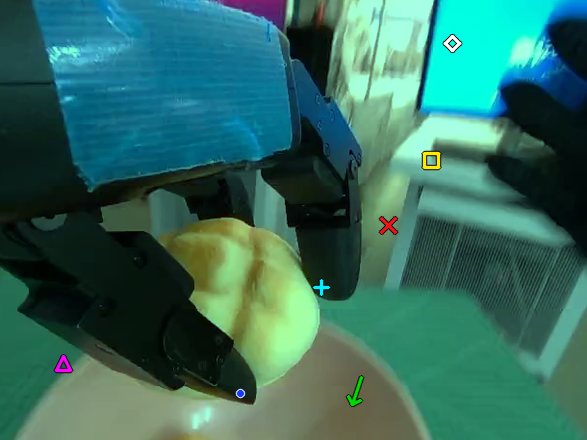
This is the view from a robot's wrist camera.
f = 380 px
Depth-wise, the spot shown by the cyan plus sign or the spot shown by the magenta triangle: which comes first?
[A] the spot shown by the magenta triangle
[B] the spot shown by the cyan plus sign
[B]

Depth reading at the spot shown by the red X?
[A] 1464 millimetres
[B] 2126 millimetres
[B]

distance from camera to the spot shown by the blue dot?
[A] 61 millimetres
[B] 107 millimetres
[B]

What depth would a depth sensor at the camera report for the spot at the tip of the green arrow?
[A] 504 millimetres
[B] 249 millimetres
[B]

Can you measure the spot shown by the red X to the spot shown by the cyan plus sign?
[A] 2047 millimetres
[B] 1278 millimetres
[A]

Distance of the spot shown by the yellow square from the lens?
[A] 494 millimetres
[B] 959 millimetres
[B]

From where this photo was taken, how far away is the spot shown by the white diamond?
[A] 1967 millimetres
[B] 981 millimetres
[B]

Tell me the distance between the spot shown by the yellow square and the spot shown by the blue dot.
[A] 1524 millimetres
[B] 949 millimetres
[B]

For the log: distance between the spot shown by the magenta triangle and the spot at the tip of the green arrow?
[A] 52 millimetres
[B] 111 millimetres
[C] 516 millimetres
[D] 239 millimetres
[D]

